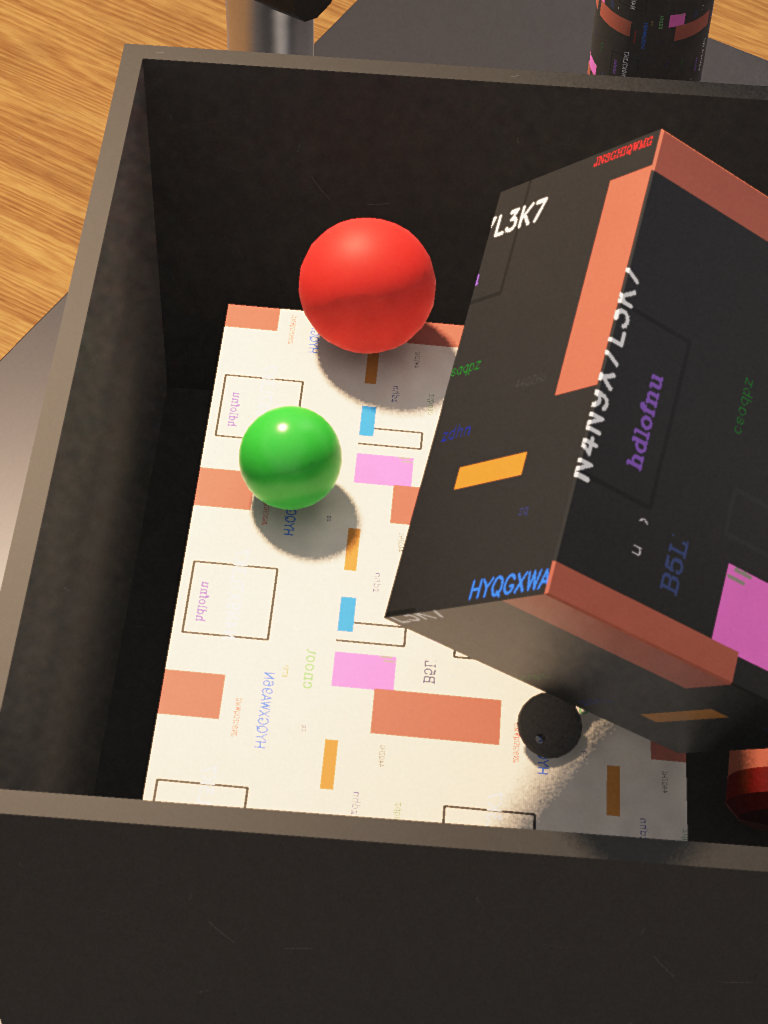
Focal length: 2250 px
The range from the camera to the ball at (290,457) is 90.6 centimeters.
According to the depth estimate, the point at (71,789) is 94.8 centimeters from the camera.
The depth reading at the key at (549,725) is 86.0 centimeters.
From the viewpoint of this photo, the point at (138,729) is 103.4 centimeters away.
